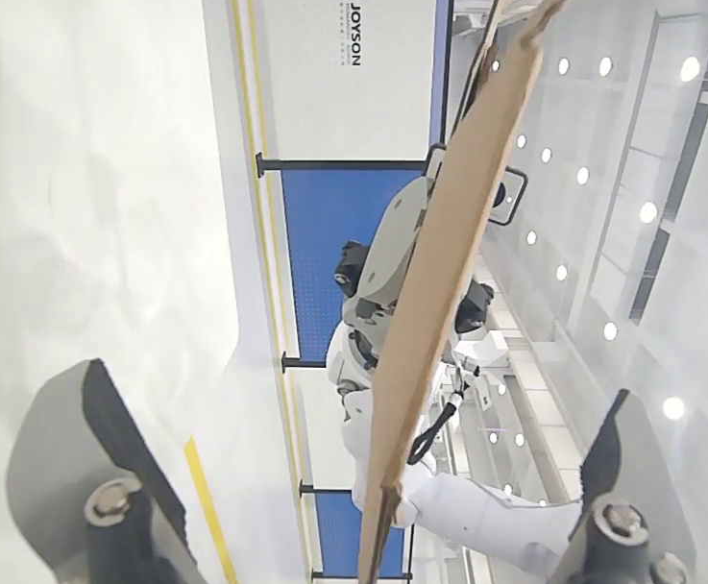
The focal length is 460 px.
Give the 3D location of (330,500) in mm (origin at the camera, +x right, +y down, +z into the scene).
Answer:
(-223, 1926, 4042)

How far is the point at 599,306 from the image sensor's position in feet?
17.374

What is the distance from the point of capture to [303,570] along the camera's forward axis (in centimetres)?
426.7

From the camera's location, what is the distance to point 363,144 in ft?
9.658

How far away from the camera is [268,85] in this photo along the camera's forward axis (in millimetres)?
2908

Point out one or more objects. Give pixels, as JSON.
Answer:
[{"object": "carton", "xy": [453, 242]}]

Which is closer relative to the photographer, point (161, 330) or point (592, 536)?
point (592, 536)

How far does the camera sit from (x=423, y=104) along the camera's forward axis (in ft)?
9.313

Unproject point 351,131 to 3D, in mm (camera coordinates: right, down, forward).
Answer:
(-14, -945, 2923)

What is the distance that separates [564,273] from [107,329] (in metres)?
6.221

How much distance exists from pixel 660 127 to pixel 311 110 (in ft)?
11.987

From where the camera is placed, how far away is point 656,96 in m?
4.629

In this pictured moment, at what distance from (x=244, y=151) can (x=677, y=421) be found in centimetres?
429.3

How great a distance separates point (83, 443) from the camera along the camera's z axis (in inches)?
3.44

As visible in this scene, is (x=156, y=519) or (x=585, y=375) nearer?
(x=156, y=519)

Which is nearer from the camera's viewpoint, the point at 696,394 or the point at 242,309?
the point at 242,309

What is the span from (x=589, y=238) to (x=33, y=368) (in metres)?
5.836

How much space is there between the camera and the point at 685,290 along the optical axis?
4.056 m
